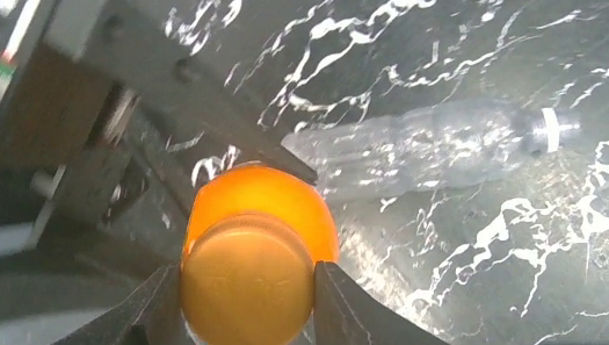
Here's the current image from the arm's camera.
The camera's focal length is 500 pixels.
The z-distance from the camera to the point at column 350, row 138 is 38.4 cm.
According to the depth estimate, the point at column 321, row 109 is 44.9 cm from the camera.
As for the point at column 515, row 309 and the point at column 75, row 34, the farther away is the point at column 515, row 309.
